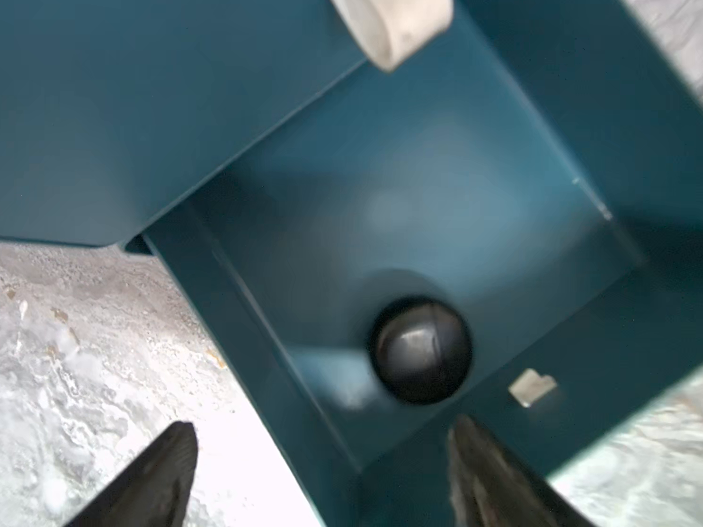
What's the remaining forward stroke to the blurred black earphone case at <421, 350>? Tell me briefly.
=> Still 47 mm.
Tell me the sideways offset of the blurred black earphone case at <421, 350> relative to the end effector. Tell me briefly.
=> 44 mm right, approximately.
